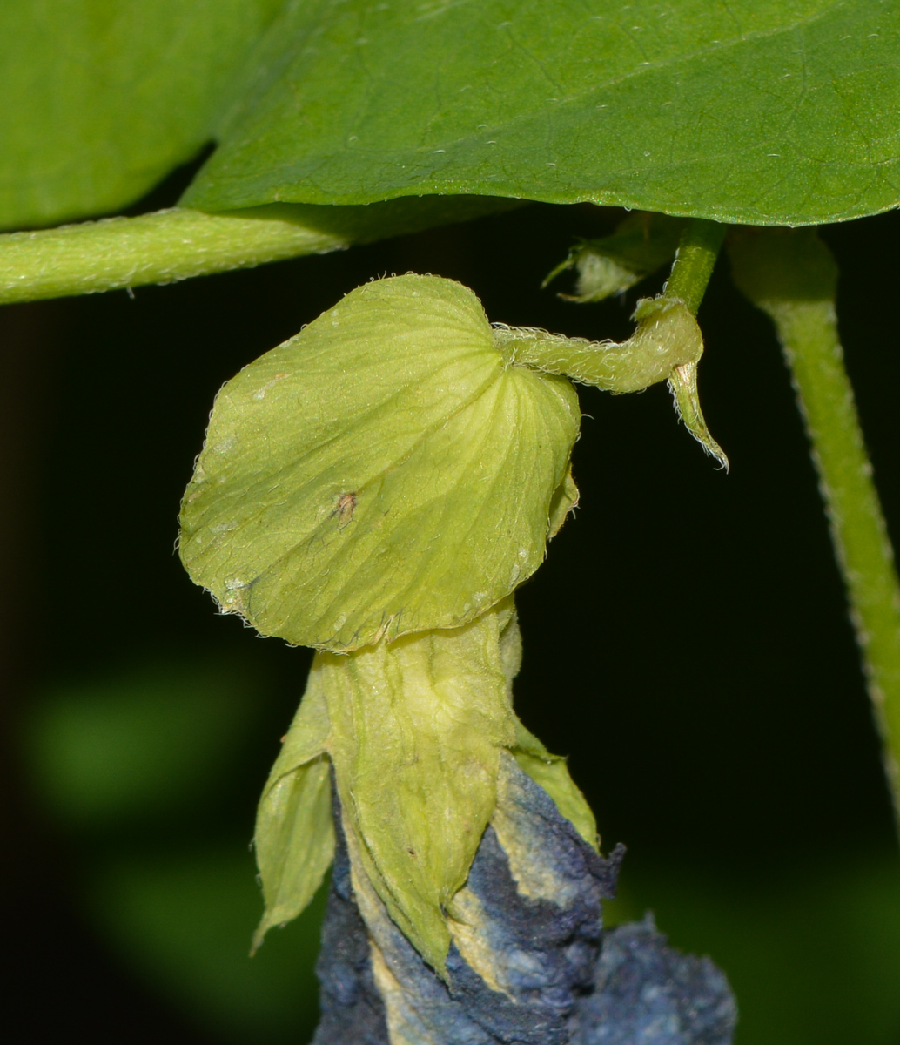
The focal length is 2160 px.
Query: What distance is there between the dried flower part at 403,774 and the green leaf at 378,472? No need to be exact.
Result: About 1cm apart.
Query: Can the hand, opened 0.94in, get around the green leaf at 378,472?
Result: yep
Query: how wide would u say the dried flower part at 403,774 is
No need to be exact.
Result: About 1cm across.
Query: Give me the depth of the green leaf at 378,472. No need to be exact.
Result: The depth is 6cm.
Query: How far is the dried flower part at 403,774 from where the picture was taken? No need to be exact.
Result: It's roughly 7cm from the lens.
